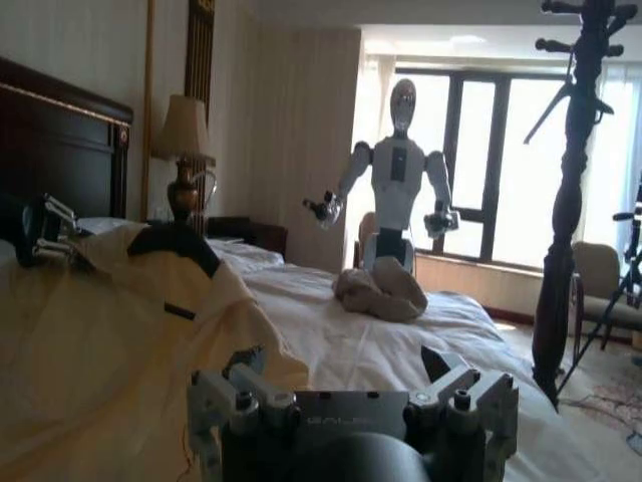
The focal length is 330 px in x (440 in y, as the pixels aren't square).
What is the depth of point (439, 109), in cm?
437.5
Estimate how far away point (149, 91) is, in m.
2.193
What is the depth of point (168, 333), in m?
0.475
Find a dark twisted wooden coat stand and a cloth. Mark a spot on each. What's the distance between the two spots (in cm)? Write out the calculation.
Dark twisted wooden coat stand: at (605, 19), depth ≈ 103.8 cm
Cloth: at (386, 293), depth ≈ 117.0 cm
Difference across the image ≈ 95.2 cm
Depth difference = 117.0 − 103.8 = 13.2 cm
Distance = √(difference across the image² + depth difference²) = √(95.2² + 13.2²) = 96.1 cm
